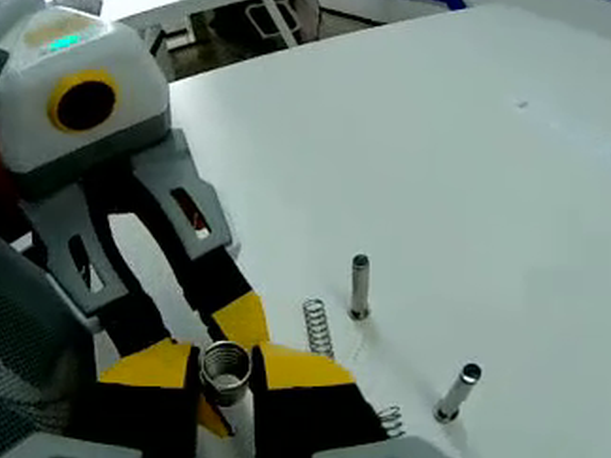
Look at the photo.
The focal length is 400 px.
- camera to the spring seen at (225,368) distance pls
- 12.2 cm
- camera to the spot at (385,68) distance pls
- 64.2 cm
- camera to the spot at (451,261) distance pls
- 32.2 cm
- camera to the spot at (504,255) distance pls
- 31.7 cm
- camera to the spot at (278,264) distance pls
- 34.1 cm
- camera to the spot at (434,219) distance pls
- 36.1 cm
